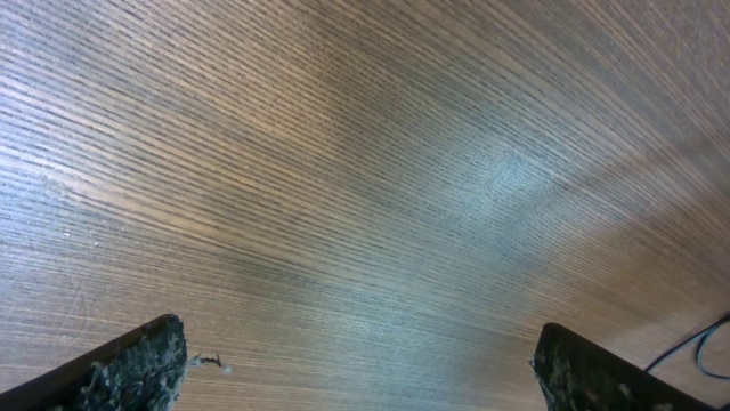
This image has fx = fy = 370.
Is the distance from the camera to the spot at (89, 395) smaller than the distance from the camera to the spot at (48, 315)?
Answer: Yes
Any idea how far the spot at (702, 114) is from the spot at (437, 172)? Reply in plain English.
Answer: I get 15.2 cm.
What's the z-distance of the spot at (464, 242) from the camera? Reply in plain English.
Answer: Roughly 20.0 cm.
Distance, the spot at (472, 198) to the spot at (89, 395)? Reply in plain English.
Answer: Somewhere around 16.2 cm.
